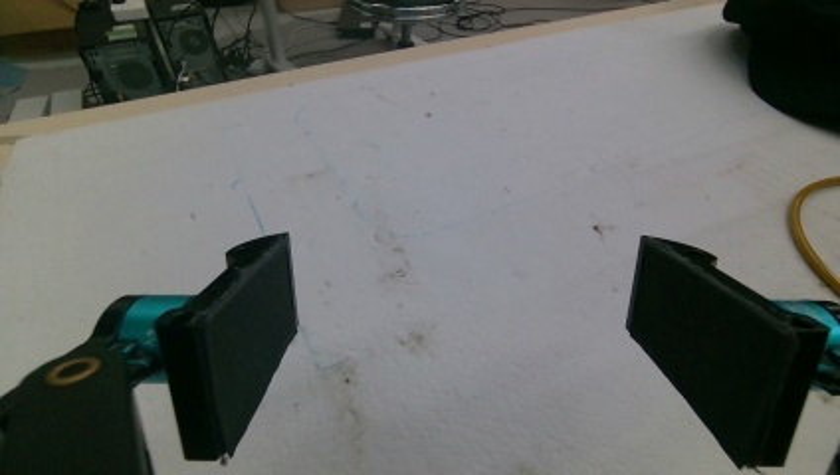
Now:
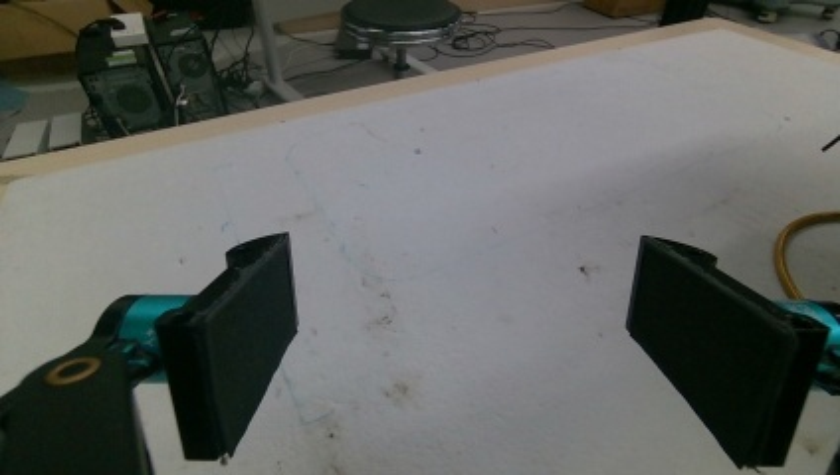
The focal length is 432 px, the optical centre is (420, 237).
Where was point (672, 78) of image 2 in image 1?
[685, 47]
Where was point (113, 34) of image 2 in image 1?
[113, 8]
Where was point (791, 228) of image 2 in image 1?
[807, 191]
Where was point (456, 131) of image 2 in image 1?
[467, 96]
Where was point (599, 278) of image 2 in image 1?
[612, 236]
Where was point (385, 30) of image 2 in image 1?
[389, 5]
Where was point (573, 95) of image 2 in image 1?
[585, 63]
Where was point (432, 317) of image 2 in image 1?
[446, 271]
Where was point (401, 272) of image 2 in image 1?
[414, 228]
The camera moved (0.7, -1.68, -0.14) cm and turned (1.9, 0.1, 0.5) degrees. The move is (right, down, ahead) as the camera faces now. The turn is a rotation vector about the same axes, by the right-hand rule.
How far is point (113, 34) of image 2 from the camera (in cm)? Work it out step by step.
In image 1: (113, 8)
Lens distortion: small
With the camera's turn undone = (113, 8) rotated by (-1.9, -0.1, -0.5) degrees = (115, 28)
Parallax in y = 28 - 34 = -6 px, too small to triangulate
Estimated depth: about 126.0 cm
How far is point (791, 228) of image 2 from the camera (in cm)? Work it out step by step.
In image 1: (807, 191)
Lens distortion: small
With the camera's turn undone = (807, 191) rotated by (-1.9, -0.1, -0.5) degrees = (804, 202)
Parallax in y = 202 - 228 = -26 px
Pixels from centre = 202 - 237 = -35 px
Depth = (focal length * move down - pixels from centre * move ahead) / parallax = (432 * (-1.68) - (-35) * (-0.14)) / (-26) = (-725.76 - 4.9) / (-26) = -730.66 / (-26) = 28.1 cm
